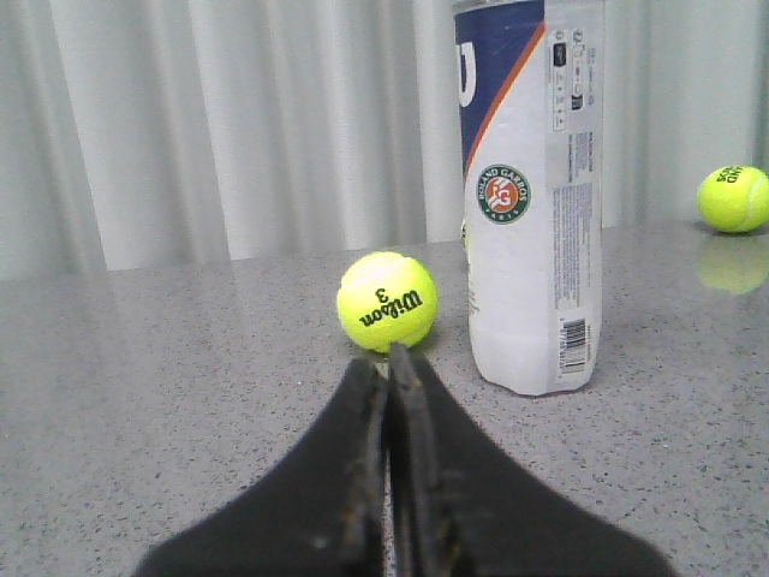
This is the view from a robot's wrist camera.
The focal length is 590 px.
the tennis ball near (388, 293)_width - 0.066 m
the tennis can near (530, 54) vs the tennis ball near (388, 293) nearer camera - the tennis can
